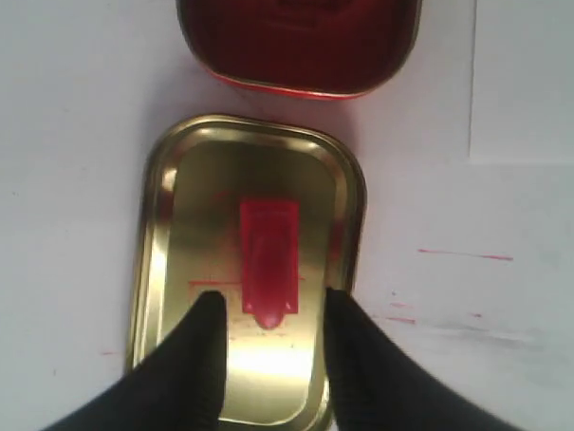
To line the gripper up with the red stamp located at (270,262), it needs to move 1 millimetre left.
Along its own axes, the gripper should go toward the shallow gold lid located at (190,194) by 33 millimetres left and 9 millimetres up.
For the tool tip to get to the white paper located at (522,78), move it 98 millimetres right, 52 millimetres up and 90 millimetres forward.
